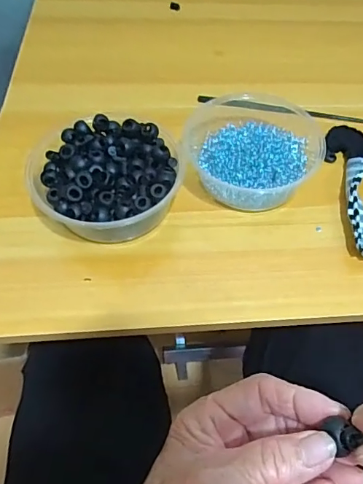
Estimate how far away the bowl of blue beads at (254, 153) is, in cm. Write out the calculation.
Opposite edges: (182, 146), (325, 146)
Physical size ≈ 15.2 cm
Apparent size = 325 - 182 = 143 px
Focal length ≈ 450 px
Distance from the camera = focal length · physical size / apparent size = 450 · 15.2 / 143 = 47.8 cm
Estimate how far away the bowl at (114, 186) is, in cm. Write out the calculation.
Opposite edges: (26, 176), (182, 176)
Physical size ≈ 15.6 cm
Apparent size = 182 - 26 = 156 px
Distance from the camera = focal length · physical size / apparent size = 450 · 15.6 / 156 = 45.0 cm
